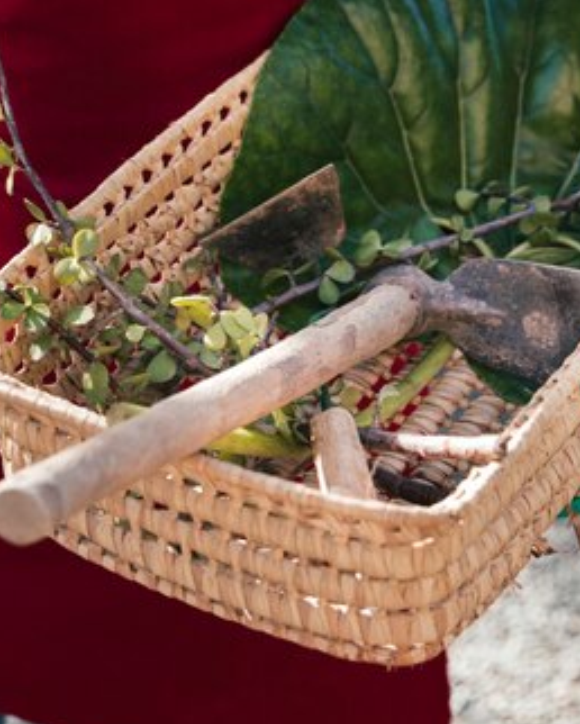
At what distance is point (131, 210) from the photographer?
139 cm

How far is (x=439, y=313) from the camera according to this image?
53.2 inches

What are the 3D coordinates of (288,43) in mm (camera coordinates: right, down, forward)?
(-1, -241, 1458)

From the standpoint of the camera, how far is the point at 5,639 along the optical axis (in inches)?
63.1

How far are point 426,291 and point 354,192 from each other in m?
0.20

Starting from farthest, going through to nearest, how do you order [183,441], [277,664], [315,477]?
[277,664]
[315,477]
[183,441]

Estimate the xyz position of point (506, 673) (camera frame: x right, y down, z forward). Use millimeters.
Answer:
(322, 462, 2902)

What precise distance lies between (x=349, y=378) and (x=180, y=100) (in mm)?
266

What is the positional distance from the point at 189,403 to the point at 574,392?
26 centimetres

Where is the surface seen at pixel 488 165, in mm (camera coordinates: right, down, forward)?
(159, -157, 1543)

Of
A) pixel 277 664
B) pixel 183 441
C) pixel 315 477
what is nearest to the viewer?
pixel 183 441

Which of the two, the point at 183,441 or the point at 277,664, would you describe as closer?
the point at 183,441

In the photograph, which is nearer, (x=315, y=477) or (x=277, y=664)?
(x=315, y=477)

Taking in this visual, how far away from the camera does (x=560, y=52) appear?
152 cm

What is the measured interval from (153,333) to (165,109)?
0.84 feet

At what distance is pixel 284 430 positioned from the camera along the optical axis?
1259 mm

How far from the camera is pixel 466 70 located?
154 centimetres

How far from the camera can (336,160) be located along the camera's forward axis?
1512mm

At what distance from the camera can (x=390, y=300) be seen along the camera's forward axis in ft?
4.27

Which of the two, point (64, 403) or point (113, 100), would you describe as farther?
point (113, 100)

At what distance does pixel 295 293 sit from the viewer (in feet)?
4.60

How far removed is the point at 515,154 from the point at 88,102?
341 millimetres

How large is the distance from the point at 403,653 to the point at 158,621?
1.49 ft
